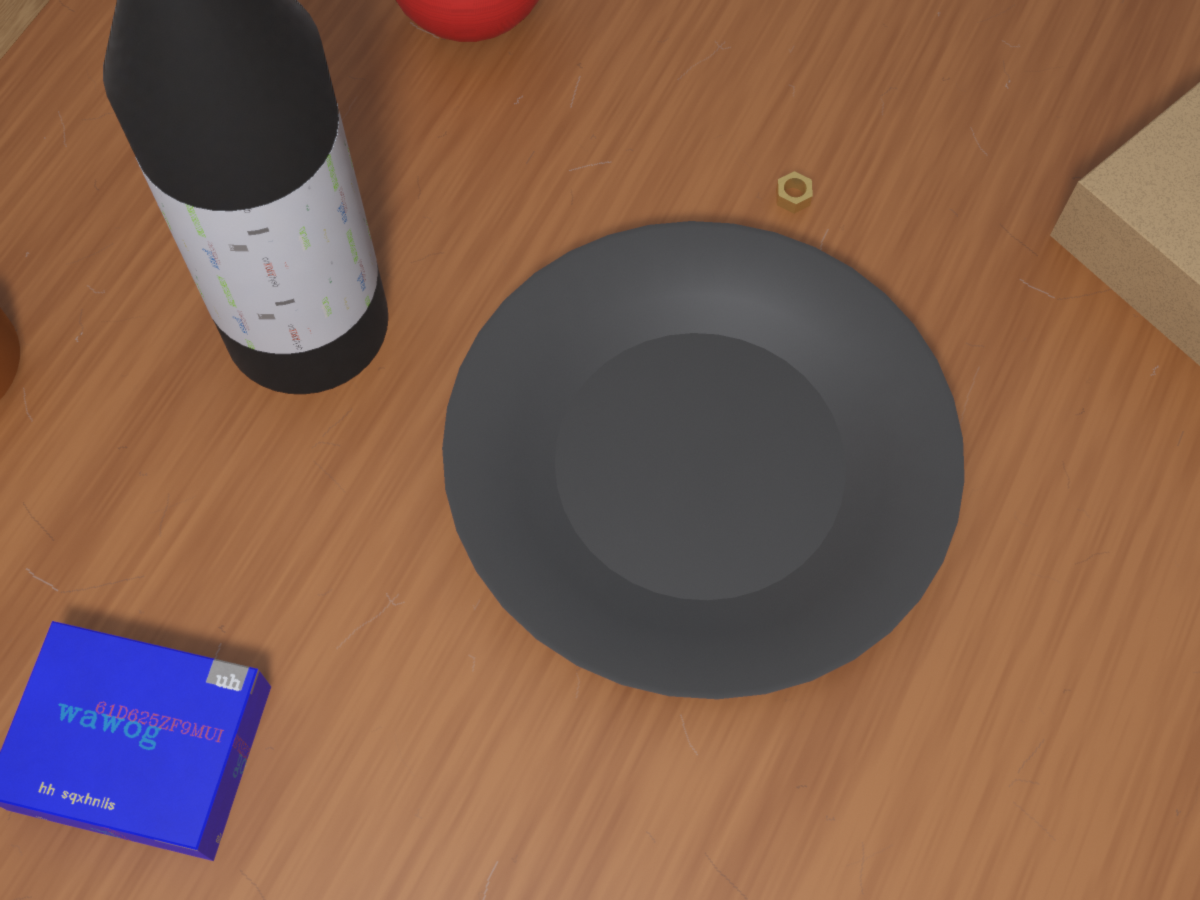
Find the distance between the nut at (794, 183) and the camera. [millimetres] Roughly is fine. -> Approximately 717 millimeters.
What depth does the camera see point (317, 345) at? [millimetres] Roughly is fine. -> Approximately 637 millimeters.
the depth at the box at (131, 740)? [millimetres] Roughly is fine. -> Approximately 581 millimeters.
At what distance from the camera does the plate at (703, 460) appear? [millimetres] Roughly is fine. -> Approximately 658 millimeters.
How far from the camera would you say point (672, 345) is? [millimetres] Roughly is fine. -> Approximately 681 millimeters.
